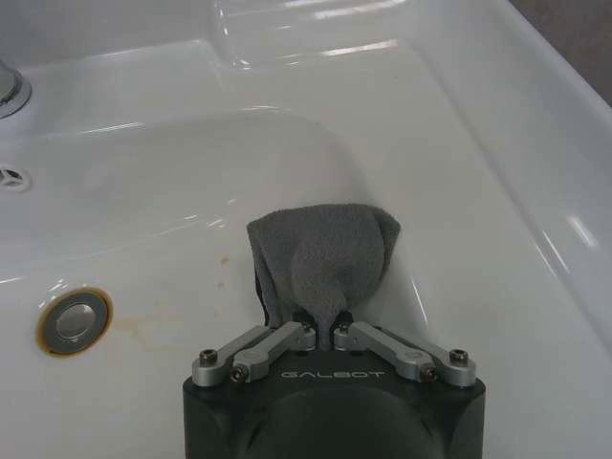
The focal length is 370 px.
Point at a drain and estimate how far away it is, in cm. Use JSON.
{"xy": [73, 322], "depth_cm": 33.9}
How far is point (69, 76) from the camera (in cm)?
32.0
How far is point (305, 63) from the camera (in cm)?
31.3
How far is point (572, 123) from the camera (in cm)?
22.2
